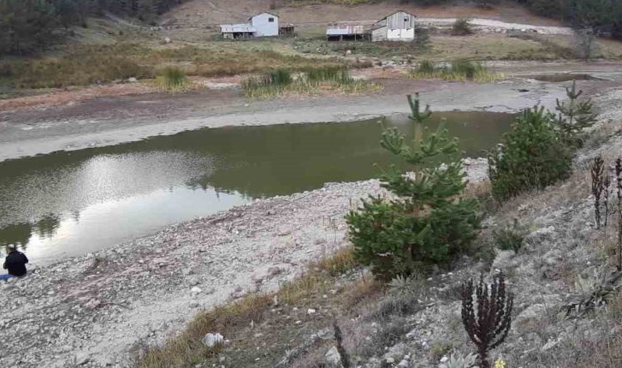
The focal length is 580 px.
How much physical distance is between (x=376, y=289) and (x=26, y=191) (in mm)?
18653

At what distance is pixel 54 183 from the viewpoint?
966 inches

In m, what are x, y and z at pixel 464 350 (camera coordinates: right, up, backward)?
(1.75, -1.91, -6.90)

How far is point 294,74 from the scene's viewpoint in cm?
4958

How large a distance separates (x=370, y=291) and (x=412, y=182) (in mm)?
2010

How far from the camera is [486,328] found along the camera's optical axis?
4856mm

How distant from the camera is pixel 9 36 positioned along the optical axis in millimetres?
51370

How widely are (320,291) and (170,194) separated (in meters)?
13.4

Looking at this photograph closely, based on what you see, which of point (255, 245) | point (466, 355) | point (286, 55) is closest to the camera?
point (466, 355)

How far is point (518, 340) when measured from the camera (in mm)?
6662

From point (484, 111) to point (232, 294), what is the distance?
3054cm

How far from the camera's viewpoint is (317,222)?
17.3m

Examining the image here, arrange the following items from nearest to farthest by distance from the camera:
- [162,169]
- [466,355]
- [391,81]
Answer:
[466,355], [162,169], [391,81]

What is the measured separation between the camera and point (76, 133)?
3369 centimetres

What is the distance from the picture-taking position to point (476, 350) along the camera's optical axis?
6.72 metres

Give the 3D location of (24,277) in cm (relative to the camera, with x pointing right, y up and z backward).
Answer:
(-730, -238, -1454)

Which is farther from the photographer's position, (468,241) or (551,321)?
(468,241)

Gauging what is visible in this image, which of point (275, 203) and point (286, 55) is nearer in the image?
point (275, 203)

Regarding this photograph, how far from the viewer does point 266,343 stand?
9213 millimetres

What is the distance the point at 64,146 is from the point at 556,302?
28.7 metres

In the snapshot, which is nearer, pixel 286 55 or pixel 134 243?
pixel 134 243

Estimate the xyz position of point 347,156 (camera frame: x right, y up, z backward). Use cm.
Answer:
(179, 139, -2870)

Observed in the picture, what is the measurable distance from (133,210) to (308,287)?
11.6 m
